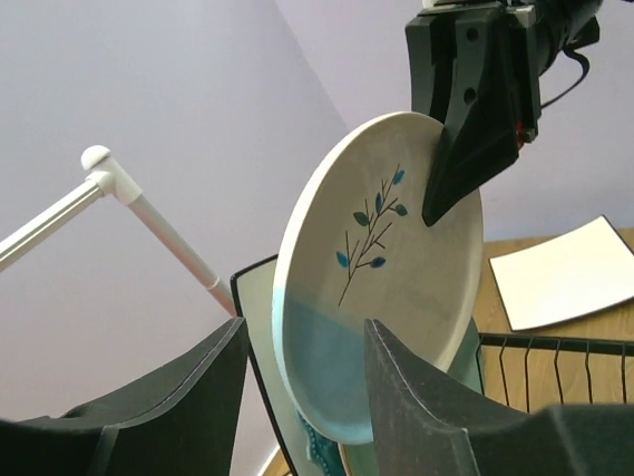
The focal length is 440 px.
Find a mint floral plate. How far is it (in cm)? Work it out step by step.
Location: (360, 256)
Endpoints: (335, 440), (417, 113)
Apparent size = sqrt((417 - 335)**2 + (440 - 113)**2) = 337 px
Physical size ~ 19.6 cm
Distance = focal length * physical size / apparent size = 440 * 19.6 / 337 = 25.6 cm
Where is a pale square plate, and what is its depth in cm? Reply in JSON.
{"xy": [568, 278], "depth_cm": 72.5}
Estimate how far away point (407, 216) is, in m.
0.282
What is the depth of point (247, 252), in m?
0.801
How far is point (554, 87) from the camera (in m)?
0.725
